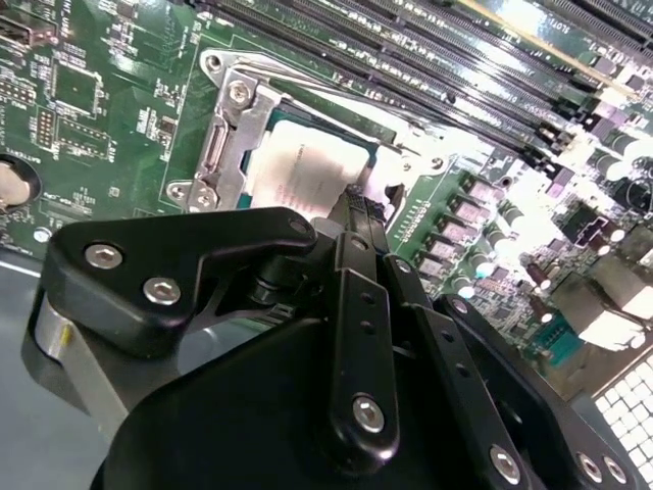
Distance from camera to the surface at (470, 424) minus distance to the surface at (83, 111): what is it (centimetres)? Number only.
-8.7
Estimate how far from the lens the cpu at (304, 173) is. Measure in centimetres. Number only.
16.0
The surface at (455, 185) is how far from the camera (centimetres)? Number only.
17.1
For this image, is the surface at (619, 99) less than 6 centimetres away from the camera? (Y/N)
N
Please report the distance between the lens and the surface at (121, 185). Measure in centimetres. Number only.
17.2
